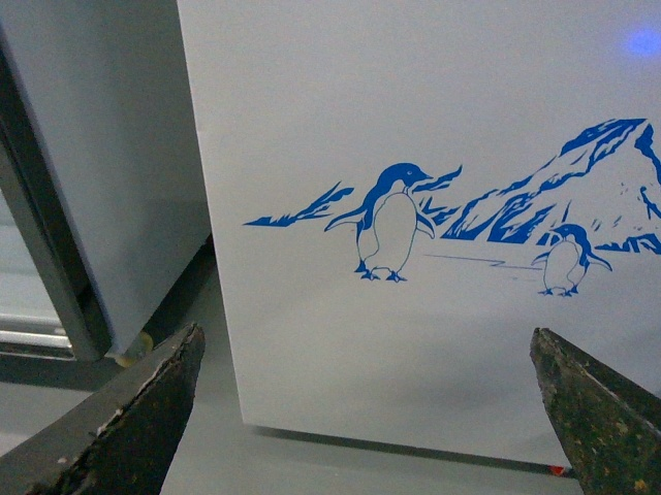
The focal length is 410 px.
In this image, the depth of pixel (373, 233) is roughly 355 millimeters.
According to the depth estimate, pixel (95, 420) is 66 millimeters from the camera.
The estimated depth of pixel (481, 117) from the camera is 298 millimeters.
